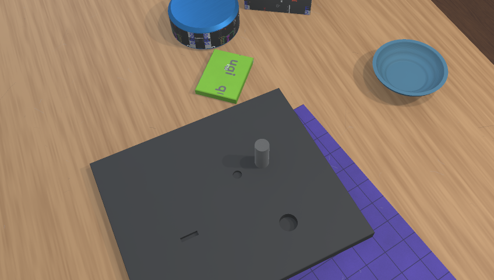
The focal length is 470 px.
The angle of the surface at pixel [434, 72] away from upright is 45°.
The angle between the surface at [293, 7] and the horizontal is 90°.
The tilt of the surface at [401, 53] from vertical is 47°.
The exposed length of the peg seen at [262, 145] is 3 centimetres.
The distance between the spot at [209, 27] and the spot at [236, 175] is 18 centimetres.
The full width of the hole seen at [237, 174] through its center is 1 centimetre.
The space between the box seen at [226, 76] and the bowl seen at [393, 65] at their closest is 13 centimetres.
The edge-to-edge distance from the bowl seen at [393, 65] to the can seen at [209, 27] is 16 centimetres.
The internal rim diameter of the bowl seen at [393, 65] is 7 centimetres.
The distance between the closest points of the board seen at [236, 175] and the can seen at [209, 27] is 9 centimetres.
